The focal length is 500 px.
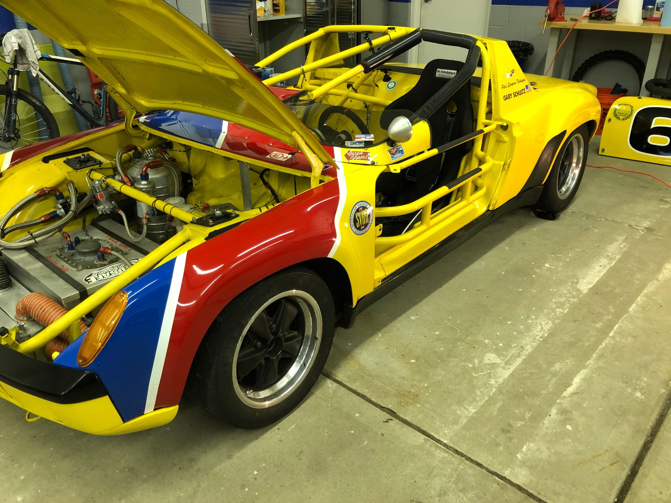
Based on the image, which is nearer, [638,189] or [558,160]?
[558,160]

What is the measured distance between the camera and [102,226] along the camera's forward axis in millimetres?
2404

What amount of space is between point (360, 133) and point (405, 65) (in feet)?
4.02

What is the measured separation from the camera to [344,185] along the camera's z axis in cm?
198

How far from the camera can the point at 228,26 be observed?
5.81 metres

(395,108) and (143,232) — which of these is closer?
(143,232)

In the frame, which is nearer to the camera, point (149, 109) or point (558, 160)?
point (149, 109)

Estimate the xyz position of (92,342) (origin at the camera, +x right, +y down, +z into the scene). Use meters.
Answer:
(-0.73, 0.27, 1.50)

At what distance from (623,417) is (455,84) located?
1.66 m

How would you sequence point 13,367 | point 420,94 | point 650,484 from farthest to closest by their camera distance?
point 420,94, point 650,484, point 13,367

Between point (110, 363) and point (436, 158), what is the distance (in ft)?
6.08

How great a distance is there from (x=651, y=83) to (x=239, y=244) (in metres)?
4.94

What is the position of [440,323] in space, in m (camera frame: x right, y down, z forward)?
(0.55, 0.38, 2.66)

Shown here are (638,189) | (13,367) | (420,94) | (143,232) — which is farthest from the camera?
(638,189)

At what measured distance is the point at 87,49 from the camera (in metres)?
2.03

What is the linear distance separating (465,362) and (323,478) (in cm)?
92

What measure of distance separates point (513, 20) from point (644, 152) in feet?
8.89

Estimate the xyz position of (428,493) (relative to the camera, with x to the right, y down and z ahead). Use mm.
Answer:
(332, 859, 1782)

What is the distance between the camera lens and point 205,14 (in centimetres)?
586

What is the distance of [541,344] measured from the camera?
98.7 inches

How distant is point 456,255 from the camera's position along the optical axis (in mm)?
3340

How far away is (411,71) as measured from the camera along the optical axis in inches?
122

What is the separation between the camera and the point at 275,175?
91.6 inches
